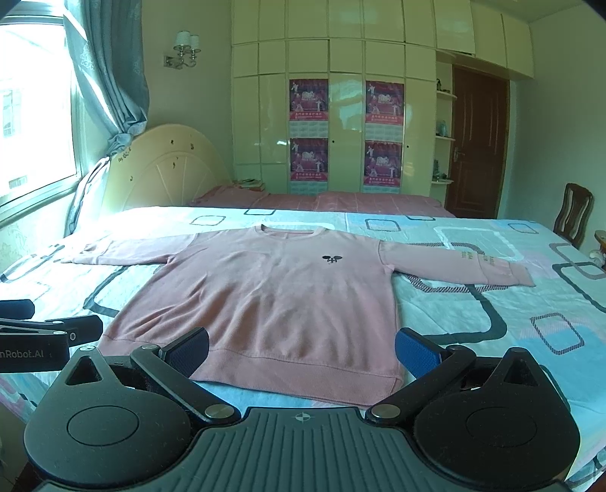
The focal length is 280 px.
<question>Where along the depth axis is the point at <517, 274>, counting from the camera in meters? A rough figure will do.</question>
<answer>0.53</answer>
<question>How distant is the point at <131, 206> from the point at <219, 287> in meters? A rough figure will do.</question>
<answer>1.17</answer>
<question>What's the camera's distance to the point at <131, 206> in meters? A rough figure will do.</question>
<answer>1.31</answer>
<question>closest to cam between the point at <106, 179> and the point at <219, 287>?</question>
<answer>point at <219, 287></answer>
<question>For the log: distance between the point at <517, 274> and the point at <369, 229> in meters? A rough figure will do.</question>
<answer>0.44</answer>
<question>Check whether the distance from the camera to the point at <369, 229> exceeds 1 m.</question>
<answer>No.</answer>
